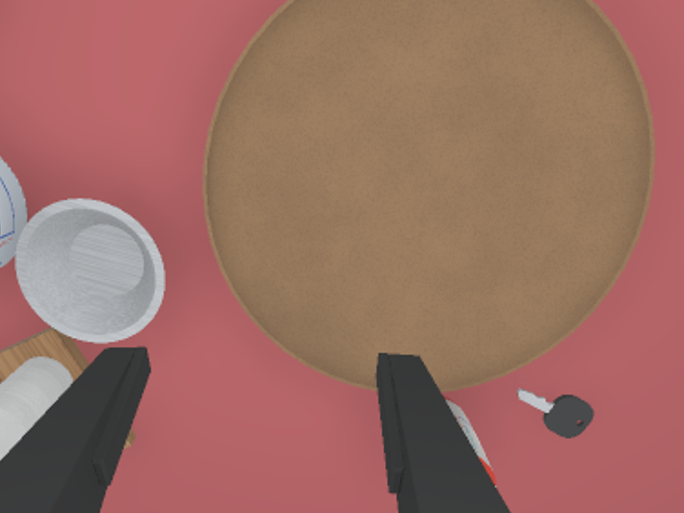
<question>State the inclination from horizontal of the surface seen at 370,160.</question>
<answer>about 0 degrees</answer>
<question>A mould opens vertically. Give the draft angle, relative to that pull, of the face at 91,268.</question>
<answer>about 90 degrees</answer>
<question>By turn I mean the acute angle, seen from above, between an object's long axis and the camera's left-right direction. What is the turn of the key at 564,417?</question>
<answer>about 29 degrees</answer>
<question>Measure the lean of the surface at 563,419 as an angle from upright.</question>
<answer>about 90 degrees</answer>
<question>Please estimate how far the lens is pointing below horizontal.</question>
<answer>about 74 degrees</answer>
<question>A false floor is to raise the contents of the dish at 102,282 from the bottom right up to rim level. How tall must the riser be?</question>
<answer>about 23 millimeters</answer>
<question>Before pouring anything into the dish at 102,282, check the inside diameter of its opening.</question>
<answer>about 64 millimeters</answer>
